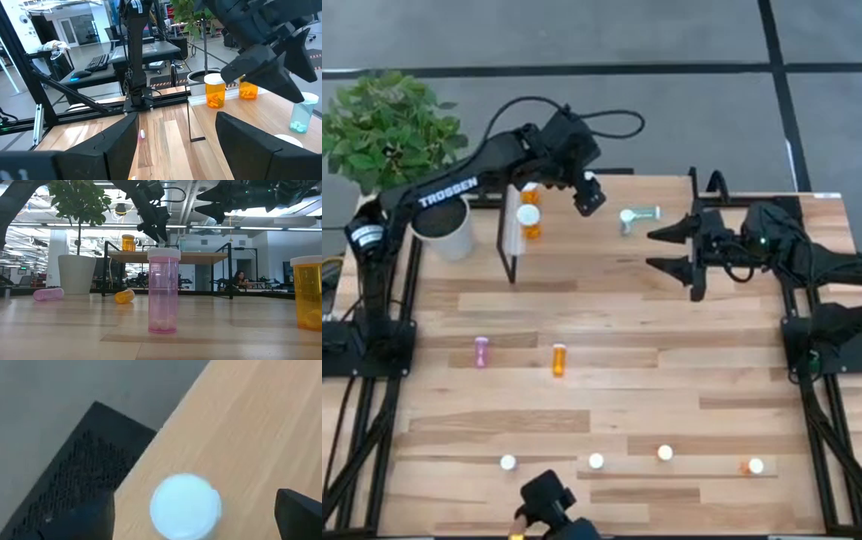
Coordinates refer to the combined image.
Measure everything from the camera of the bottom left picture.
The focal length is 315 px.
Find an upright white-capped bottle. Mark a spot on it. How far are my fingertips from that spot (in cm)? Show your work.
Where the fingertips would meet: pixel (195, 505), depth ≈ 11.0 cm
Upright white-capped bottle: pixel (183, 506), depth ≈ 11.9 cm
Forward = object depth - fingertip depth = 11.9 - 11.0 = 0.9 cm
Right of the fingertips ≈ -0.3 cm
Down from the fingertips ≈ 0.2 cm
Distance = √(forward² + right² + down²) = √(0.9² + (-0.3)² + 0.2²) = 1.0 cm
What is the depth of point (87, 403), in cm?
134.6
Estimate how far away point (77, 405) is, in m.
1.351
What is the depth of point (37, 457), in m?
1.295
